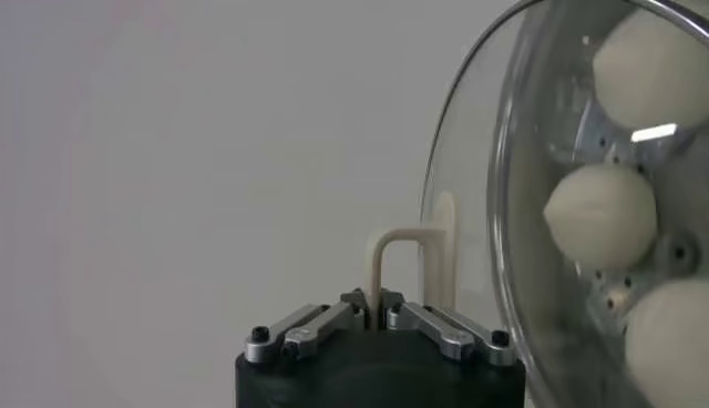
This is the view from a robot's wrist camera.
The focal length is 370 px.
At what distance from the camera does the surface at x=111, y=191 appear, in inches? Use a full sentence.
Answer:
The depth of the surface at x=111, y=191 is 20.5 inches.
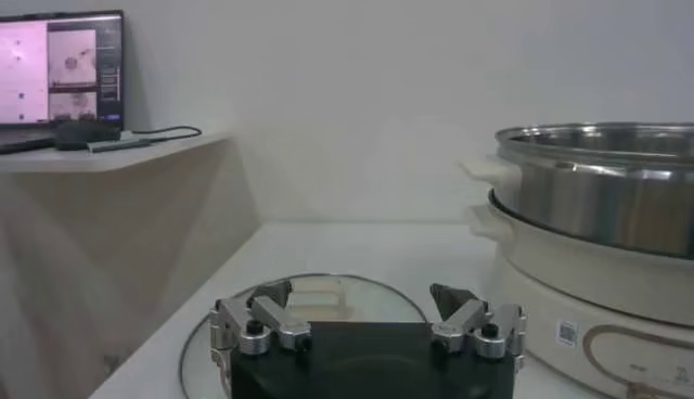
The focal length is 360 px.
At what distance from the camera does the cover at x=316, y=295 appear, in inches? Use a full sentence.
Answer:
The depth of the cover at x=316, y=295 is 16.4 inches.
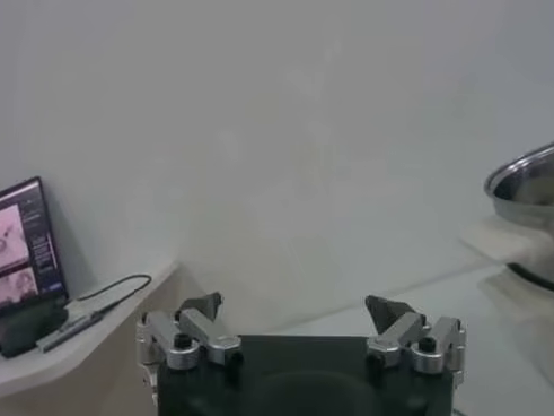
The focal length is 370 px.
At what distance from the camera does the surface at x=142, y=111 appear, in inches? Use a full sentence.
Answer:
The depth of the surface at x=142, y=111 is 28.4 inches.
